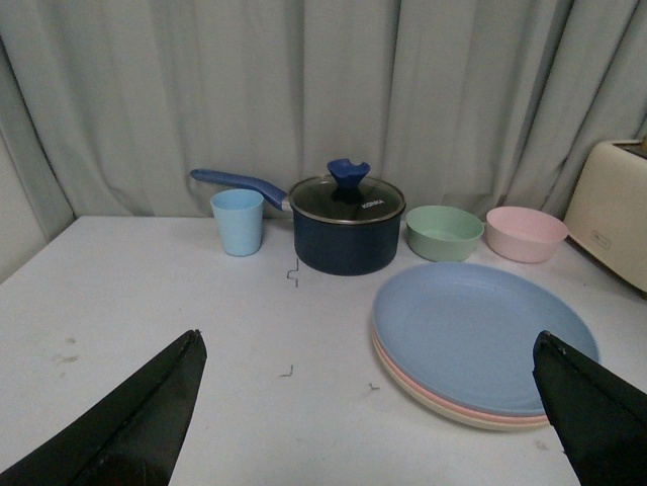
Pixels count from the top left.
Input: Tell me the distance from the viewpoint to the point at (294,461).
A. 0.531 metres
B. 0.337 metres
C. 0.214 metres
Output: B.
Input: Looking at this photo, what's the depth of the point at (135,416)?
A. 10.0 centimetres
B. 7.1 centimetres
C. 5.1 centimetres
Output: B.
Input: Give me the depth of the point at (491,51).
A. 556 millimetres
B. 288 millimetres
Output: A.
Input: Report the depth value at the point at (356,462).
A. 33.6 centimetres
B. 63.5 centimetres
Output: A.
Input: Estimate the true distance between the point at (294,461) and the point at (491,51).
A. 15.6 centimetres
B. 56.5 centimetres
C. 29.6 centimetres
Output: B.
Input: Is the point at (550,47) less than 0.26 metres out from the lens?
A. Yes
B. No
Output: B.
